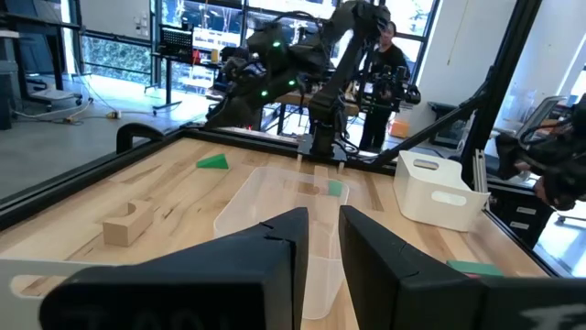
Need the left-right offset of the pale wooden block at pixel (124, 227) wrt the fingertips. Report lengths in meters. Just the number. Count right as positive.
-0.212
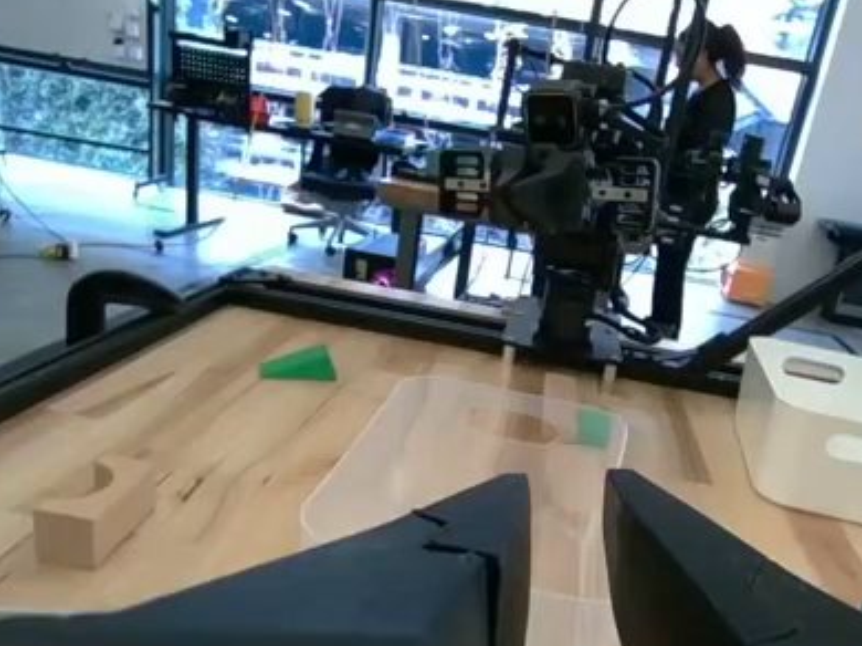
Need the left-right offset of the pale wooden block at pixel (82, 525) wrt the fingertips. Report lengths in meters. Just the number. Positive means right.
-0.214
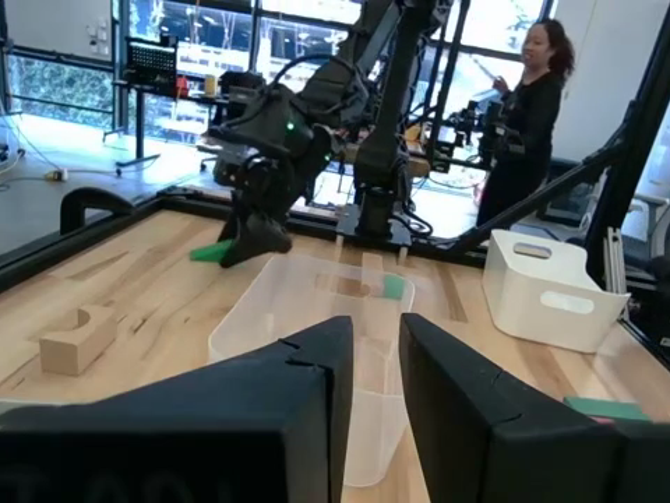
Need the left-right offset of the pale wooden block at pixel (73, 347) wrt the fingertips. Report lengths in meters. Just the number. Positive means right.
-0.212
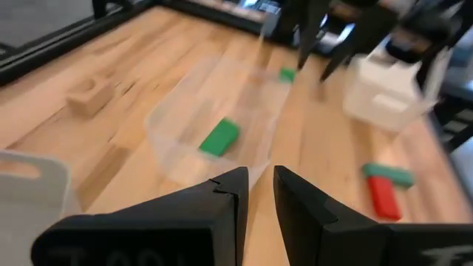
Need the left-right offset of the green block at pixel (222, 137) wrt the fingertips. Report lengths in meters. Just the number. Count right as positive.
-0.034
